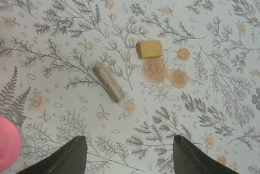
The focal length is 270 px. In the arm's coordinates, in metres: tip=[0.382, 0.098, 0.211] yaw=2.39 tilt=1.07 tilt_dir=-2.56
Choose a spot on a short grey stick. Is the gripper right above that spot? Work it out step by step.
Short grey stick: at (108, 82)
Where the gripper would land: (67, 145)
Error right in the image ≈ 0.044 m
Error up in the image ≈ 0.076 m
Image right, in the arm's axes = (cos(yaw), sin(yaw)) = (cos(2.39), sin(2.39)) = (-0.731, 0.683)
Image up, in the arm's axes = (-sin(yaw), cos(yaw)) = (-0.683, -0.731)
Move = error right * image right + error up * image up = 0.044 * (-0.731, 0.683) + 0.076 * (-0.683, -0.731) = (-0.084, -0.026) m
New position = tip + move = (0.382, 0.098) + (-0.084, -0.026) = (0.298, 0.072) m
Length of the move = sqrt((-0.084)^2 + (-0.026)^2) = 0.088 m
Lined up (within 0.02 m)? 0.088 >= 0.02, so no
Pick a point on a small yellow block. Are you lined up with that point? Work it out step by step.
Small yellow block: at (151, 49)
Where the gripper would land: (67, 145)
Error right in the image ≈ 0.104 m
Error up in the image ≈ 0.129 m
Image right, in the arm's axes = (cos(yaw), sin(yaw)) = (cos(2.39), sin(2.39)) = (-0.731, 0.683)
Image up, in the arm's axes = (-sin(yaw), cos(yaw)) = (-0.683, -0.731)
Move = error right * image right + error up * image up = 0.104 * (-0.731, 0.683) + 0.129 * (-0.683, -0.731) = (-0.164, -0.023) m
New position = tip + move = (0.382, 0.098) + (-0.164, -0.023) = (0.218, 0.075) m
Length of the move = sqrt((-0.164)^2 + (-0.023)^2) = 0.166 m
Lined up (within 0.02 m)? 0.166 >= 0.02, so no
